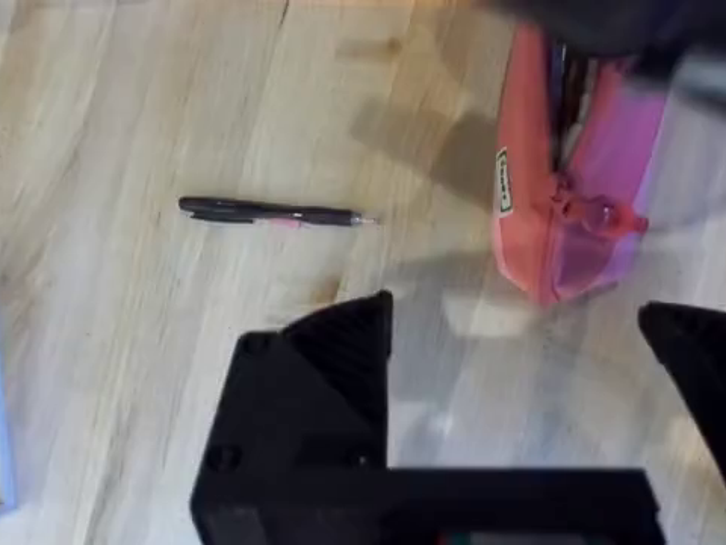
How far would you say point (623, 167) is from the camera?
0.274 metres

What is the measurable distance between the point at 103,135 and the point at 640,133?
37.2 centimetres

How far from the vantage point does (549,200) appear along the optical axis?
257 mm

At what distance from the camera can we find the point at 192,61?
0.413 m

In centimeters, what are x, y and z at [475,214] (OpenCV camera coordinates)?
(7.3, -3.7, 35.1)

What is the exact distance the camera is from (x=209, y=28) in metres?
0.411

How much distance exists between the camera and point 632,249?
317 millimetres

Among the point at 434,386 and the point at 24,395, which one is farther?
the point at 24,395

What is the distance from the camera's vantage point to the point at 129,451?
0.403 metres

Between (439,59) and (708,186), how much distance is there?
0.607 feet

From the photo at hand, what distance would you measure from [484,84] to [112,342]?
0.320 meters

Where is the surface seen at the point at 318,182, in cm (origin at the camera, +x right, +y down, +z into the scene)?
(-3.0, -6.2, 38.1)

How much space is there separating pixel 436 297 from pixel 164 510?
9.56 inches

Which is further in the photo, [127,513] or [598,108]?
[127,513]

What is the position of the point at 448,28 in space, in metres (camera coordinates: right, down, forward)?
(0.057, -0.162, 0.365)

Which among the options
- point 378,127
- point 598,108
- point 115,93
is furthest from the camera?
point 115,93

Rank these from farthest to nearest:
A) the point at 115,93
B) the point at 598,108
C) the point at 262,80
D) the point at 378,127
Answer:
the point at 115,93 → the point at 262,80 → the point at 378,127 → the point at 598,108

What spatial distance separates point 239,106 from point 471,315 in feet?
0.723

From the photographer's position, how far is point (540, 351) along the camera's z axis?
33.5 cm

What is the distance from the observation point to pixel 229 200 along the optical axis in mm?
391

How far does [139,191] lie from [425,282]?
22.3 centimetres

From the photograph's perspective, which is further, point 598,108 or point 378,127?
point 378,127

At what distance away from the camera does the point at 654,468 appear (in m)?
0.314
